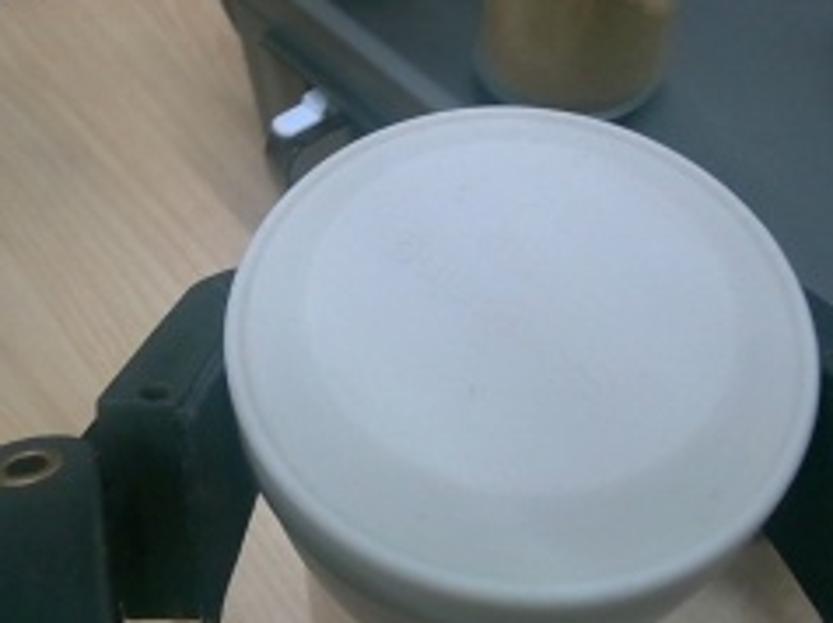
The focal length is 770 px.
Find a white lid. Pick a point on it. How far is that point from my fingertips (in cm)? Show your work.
Where the fingertips would meet: at (481, 312), depth ≈ 11.2 cm
White lid: at (523, 365), depth ≈ 7.4 cm
Ahead = object depth − fingertip depth = 7.4 − 11.2 = -3.8 cm
Right of the fingertips ≈ 0.1 cm
Down from the fingertips ≈ 0.3 cm
Total distance = √(ahead² + right² + down²) = √((-3.8)² + 0.1² + 0.3²) = 3.8 cm
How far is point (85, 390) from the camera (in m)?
0.366
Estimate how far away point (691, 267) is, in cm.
8.2
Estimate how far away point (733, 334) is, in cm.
7.7
